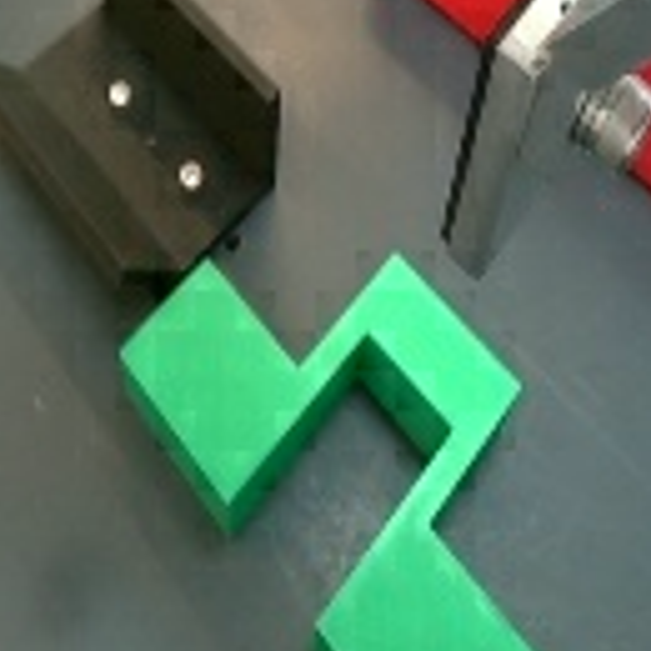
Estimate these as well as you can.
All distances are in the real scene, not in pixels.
Distance between the spot at [187, 413] and the spot at [483, 418] please
Answer: Approx. 4 inches
Of the two, the spot at [523, 483] and the spot at [378, 117], which is closest to the camera?
Answer: The spot at [523, 483]
Quick sanity check: the spot at [187, 413] more than 5 inches out from the camera? True or false?
Answer: True
If you measured straight from the spot at [378, 117] to the spot at [37, 428] with a ruler, what would you get?
Answer: Approx. 7 inches
